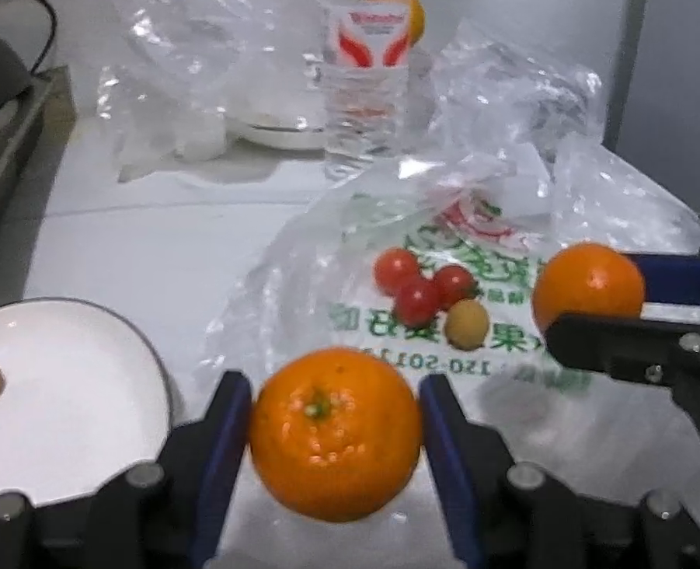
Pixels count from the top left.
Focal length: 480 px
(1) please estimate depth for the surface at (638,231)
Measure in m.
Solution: The surface at (638,231) sits about 0.303 metres away.
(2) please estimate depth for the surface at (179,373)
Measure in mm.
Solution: 240 millimetres from the camera.
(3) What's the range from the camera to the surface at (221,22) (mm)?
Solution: About 289 millimetres from the camera.
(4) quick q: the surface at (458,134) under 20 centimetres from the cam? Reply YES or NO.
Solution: NO.
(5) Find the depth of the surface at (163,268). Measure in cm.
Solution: The surface at (163,268) sits about 30.7 centimetres away.
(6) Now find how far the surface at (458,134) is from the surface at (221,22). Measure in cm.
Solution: Around 18.5 centimetres, point to point.
